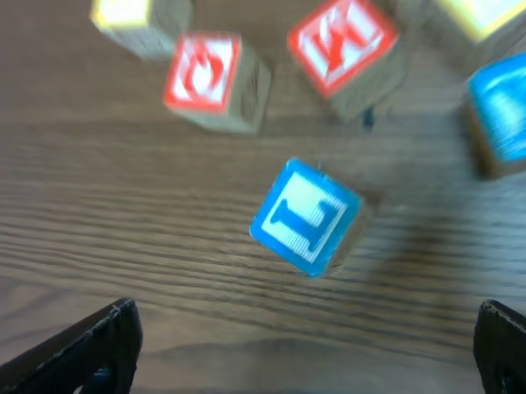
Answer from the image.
Question: In the tool frame, what is the left/right and up/down move toward the blue-L wooden cube at pixel 312,217? (in inches)
Answer: right: 0.1 inches and up: 0.4 inches

Question: In the tool frame, what is the left/right and up/down move toward the red-marked wooden cube at pixel 221,76? (in inches)
Answer: left: 1.3 inches and up: 1.9 inches

Question: In the tool frame, what is the left/right and up/down move toward the yellow-faced wooden cube at pixel 142,7? (in inches)
Answer: left: 2.8 inches and up: 2.8 inches

Question: Compute the depth of the blue-L wooden cube at pixel 312,217 in camera coordinates. (in inches)
Answer: 4.8 inches

